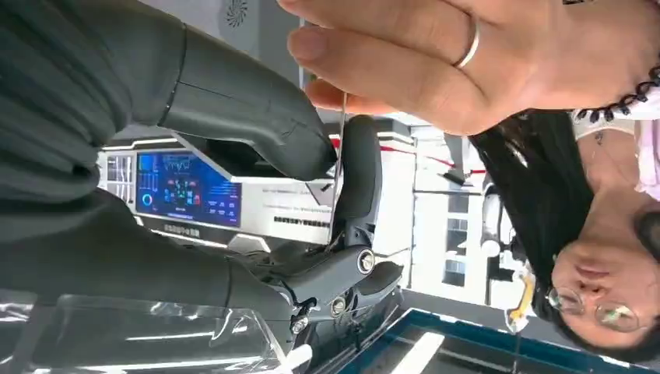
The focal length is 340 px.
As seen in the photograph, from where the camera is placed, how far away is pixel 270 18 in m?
1.052

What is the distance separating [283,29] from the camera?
3.522 ft

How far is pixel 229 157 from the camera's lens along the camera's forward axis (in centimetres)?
97.6

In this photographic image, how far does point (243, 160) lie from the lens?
981 millimetres
